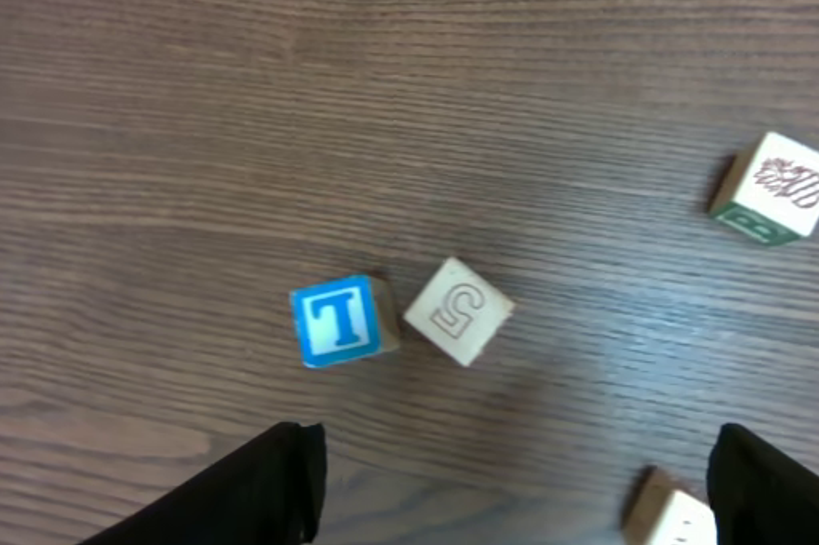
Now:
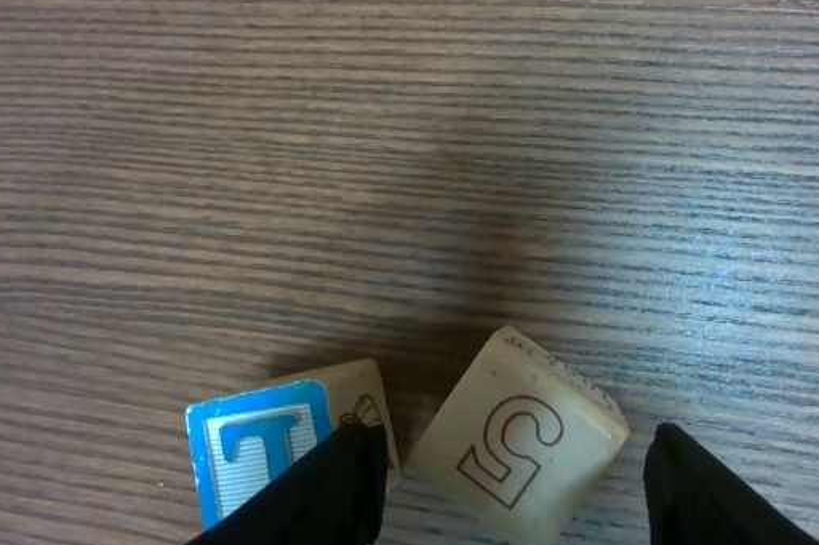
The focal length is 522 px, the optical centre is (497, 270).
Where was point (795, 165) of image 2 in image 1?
[617, 187]
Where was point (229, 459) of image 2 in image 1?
[315, 317]
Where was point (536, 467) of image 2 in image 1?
[470, 319]
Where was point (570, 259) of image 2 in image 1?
[497, 230]
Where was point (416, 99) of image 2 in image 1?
[417, 138]
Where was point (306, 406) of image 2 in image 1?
[357, 289]
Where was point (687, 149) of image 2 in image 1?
[562, 175]
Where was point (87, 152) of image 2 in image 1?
[217, 154]
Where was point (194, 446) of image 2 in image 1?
[296, 312]
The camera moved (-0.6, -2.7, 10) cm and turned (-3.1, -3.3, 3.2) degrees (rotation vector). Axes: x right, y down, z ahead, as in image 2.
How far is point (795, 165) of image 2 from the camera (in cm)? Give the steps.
Same point in image 1: (617, 187)
Lens distortion: small
Corrected for the turn = (617, 187) rotated by (3.1, 3.3, -3.2) degrees = (645, 149)
Disparity in x = 645 - 795 = -150 px
Pixels from centre = 645 - 497 = 148 px
Depth = (focal length × move right - pixels from centre × move ahead) / disparity = (522 × (-0.6) - 148 × 10) / (-150) = (-313.2 - 1480) / (-150) = -1793.2 / (-150) = 12.0 cm
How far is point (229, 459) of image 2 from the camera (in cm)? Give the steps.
Same point in image 1: (315, 317)
Lens distortion: small
Corrected for the turn = (315, 317) rotated by (3.1, 3.3, -3.2) degrees = (351, 297)
Disparity in y = 297 - 459 = -162 px
Pixels from centre = 297 - 270 = 27 px
Depth = (focal length × move down - pixels from centre × move ahead) / disparity = (522 × (-2.7) - 27 × 10) / (-162) = (-1409.4 - 270) / (-162) = -1679.4 / (-162) = 10.4 cm
